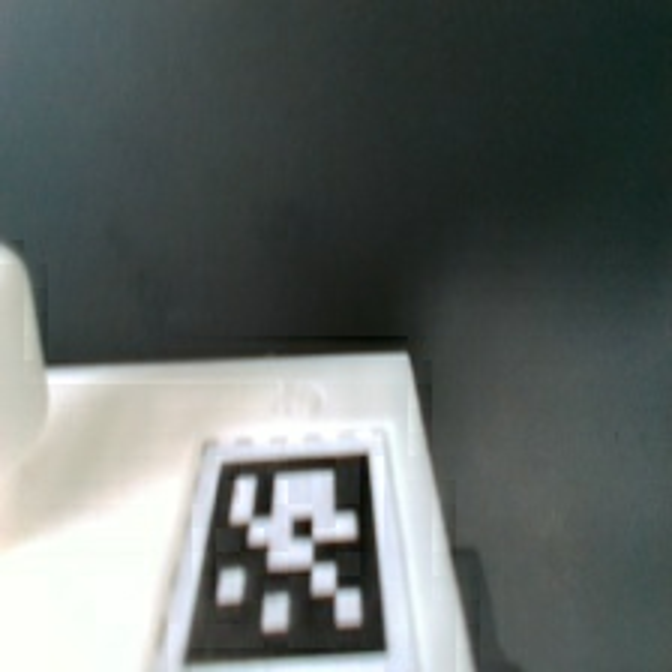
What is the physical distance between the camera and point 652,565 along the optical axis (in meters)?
0.108

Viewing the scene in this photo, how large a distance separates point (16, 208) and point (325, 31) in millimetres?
67

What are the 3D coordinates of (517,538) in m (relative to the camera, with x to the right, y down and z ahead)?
(0.040, 0.027, 0.108)

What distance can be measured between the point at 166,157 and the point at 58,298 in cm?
3.0

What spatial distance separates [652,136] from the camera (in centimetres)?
9.1

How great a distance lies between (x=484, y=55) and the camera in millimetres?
89

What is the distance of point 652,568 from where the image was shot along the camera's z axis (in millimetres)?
108

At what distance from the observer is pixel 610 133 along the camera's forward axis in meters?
0.091

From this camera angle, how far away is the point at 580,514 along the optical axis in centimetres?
10.6

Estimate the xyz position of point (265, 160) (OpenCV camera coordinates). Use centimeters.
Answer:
(-1.5, -1.9, 9.4)

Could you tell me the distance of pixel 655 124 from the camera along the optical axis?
0.296ft

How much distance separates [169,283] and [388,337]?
0.152 feet

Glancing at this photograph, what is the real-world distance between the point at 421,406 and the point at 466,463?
13 millimetres

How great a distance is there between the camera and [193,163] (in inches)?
3.73

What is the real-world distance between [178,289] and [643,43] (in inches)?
3.71

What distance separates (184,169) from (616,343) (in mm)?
91

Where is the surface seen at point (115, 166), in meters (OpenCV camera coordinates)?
(-0.045, -0.019, 0.095)

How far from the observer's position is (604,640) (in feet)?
0.368
